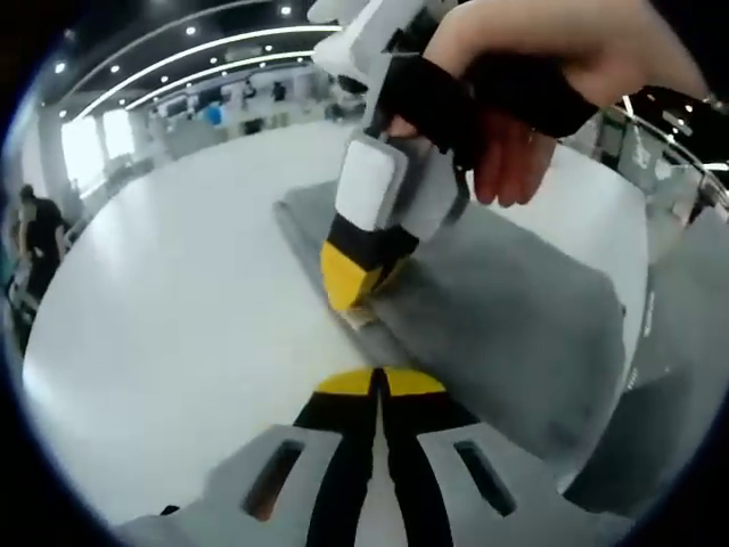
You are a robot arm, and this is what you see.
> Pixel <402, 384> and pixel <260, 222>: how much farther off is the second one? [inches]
Approximately 6.2 in.
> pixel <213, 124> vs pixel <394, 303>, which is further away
Pixel <213, 124>.
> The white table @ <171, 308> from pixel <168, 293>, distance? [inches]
Approximately 1.0 in.
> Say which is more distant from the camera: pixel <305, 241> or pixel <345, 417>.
Pixel <305, 241>.
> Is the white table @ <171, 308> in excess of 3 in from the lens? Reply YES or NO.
YES.
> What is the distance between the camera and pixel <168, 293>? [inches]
Approximately 6.5 in.
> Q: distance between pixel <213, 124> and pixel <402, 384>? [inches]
Approximately 129.9 in.
